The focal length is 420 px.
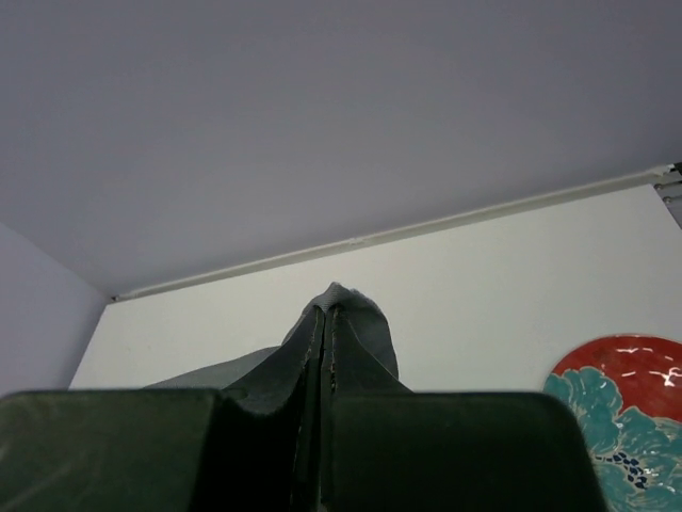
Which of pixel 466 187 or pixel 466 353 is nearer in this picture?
pixel 466 353

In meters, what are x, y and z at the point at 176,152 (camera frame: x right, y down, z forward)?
(-0.263, -0.169, 0.661)

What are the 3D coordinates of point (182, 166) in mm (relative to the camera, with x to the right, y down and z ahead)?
(-262, -150, 685)

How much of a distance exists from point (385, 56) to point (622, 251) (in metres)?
0.424

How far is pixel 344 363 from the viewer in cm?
9.1

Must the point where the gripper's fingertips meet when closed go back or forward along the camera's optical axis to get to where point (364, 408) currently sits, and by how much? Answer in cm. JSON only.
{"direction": "back", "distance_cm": 11.6}

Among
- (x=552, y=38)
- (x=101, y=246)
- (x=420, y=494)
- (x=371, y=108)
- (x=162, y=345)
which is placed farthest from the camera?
(x=101, y=246)

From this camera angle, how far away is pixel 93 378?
0.796m

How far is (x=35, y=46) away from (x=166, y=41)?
170mm

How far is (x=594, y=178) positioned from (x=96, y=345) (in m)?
0.980

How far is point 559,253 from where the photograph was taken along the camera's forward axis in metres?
0.619

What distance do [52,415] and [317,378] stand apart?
56mm

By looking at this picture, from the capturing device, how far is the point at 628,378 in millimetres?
479

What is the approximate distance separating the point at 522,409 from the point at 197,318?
0.823 meters

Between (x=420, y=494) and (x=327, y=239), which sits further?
(x=327, y=239)

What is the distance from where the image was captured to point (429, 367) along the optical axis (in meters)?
0.578

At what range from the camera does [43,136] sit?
0.641 metres

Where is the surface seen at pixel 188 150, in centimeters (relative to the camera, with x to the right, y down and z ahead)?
(-24.4, -17.0, 65.9)

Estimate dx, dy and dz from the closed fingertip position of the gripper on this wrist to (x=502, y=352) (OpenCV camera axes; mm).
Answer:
(217, 105, 409)

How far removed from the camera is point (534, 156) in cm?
65.0

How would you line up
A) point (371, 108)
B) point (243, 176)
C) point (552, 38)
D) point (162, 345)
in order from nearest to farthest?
point (552, 38)
point (371, 108)
point (243, 176)
point (162, 345)

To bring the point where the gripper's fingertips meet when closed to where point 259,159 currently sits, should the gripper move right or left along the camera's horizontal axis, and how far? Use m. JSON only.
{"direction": "left", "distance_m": 0.128}

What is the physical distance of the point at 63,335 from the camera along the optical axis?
0.870m

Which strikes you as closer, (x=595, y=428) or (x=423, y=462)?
(x=423, y=462)

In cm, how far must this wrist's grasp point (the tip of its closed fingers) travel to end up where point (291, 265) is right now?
65.6

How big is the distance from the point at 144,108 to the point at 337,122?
0.277 meters

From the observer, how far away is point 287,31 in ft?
1.667
